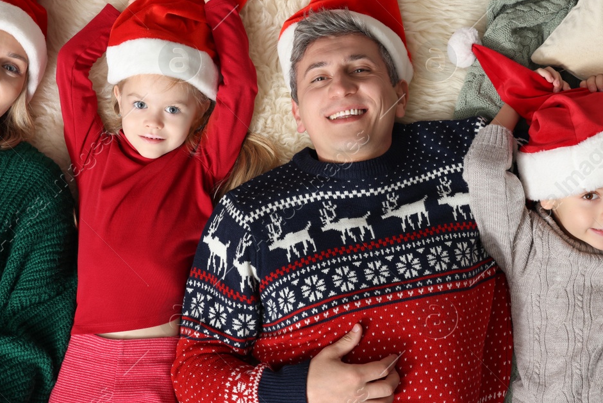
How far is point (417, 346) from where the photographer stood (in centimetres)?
151

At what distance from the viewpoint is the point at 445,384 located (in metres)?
1.51

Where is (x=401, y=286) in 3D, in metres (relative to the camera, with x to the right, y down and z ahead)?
(0.23, 0.20, 1.54)

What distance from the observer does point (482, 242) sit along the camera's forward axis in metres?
1.64

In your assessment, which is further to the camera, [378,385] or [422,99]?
[422,99]

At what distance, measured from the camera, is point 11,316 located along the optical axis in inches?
66.4

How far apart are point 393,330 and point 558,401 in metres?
0.45

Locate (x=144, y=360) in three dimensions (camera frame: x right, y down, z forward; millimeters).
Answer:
(-394, 399, 1673)

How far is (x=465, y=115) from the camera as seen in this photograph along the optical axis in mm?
1762

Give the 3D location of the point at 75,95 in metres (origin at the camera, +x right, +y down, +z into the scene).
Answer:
(-0.59, -0.28, 1.74)

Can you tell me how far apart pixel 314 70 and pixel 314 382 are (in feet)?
2.39

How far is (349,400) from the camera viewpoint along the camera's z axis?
55.8 inches

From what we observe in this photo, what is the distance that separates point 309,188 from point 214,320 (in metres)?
0.39

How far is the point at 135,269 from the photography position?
5.47ft

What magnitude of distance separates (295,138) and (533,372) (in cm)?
86

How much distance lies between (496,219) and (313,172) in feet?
1.49

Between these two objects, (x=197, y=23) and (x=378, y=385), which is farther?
(x=197, y=23)

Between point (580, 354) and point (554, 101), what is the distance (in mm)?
602

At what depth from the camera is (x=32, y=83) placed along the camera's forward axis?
1744 millimetres

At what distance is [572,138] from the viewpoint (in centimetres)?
148
